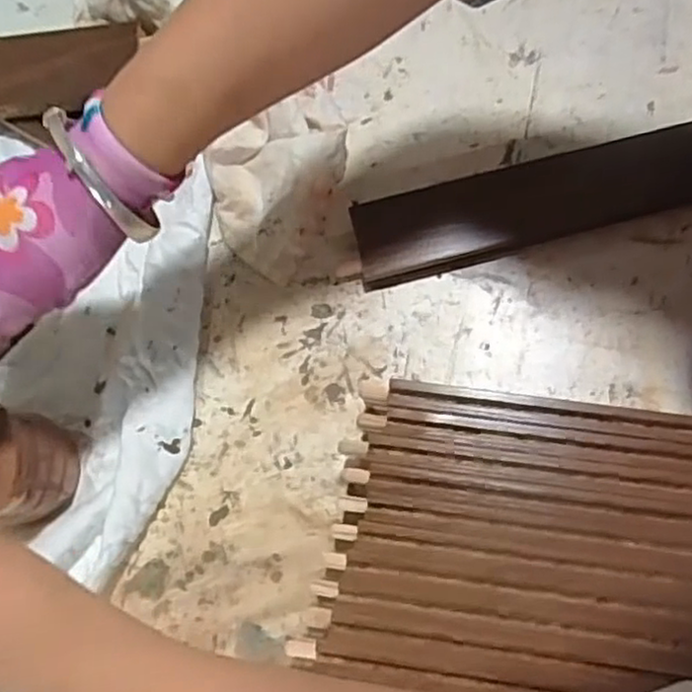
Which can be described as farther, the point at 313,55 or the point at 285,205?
the point at 285,205

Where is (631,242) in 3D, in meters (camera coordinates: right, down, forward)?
(0.185, -0.067, 0.434)

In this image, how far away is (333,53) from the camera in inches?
12.21

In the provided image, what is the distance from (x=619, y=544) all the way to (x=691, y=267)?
18.8 cm

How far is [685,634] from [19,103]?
51.9 cm

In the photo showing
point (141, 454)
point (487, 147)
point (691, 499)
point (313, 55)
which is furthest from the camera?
point (487, 147)

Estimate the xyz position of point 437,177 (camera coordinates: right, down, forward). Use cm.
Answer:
(6.2, -11.2, 46.0)

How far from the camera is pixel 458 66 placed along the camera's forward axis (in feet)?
1.59

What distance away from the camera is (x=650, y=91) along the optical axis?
1.516 ft

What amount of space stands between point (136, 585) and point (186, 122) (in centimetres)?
27.2

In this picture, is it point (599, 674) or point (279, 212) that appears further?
point (279, 212)

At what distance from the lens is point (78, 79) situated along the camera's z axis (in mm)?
483

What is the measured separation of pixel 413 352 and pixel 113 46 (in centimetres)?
28.6

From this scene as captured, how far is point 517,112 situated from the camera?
0.47 m

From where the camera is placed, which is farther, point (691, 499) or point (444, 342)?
point (444, 342)

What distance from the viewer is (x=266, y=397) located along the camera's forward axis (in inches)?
17.35

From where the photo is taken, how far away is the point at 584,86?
470mm

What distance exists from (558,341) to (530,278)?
0.146ft

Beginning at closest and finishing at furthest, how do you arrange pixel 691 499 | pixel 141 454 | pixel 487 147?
1. pixel 691 499
2. pixel 141 454
3. pixel 487 147

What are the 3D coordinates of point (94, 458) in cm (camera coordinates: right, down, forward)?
(-15.1, 6.9, 43.8)

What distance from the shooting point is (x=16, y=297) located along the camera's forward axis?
315mm

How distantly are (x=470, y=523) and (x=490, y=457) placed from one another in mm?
36

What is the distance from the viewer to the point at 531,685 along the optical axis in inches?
13.09
